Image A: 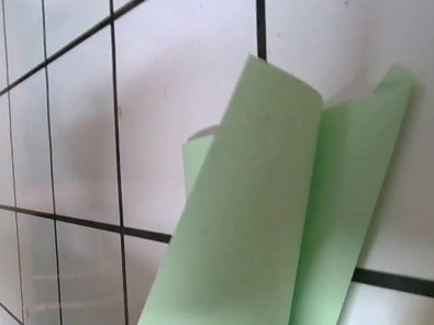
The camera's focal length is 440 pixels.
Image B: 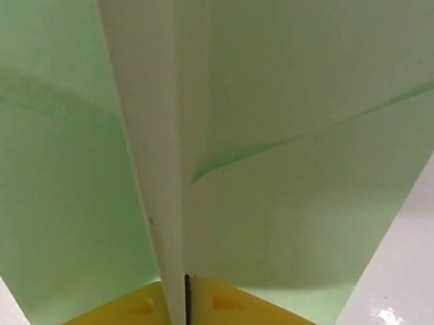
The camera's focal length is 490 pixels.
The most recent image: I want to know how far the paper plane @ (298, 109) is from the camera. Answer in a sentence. The camera is 3.9 inches from the paper plane @ (298, 109).
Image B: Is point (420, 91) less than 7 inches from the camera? yes
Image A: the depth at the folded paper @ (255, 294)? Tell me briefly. Maybe 4.0 inches.
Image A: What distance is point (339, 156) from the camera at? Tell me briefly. Somewhere near 4.3 inches.
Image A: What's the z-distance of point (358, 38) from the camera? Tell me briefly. Roughly 4.1 inches from the viewpoint.
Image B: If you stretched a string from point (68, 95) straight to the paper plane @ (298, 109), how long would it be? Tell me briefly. Estimated: 1.8 inches.
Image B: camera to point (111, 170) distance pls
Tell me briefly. Looks like 3.7 inches.
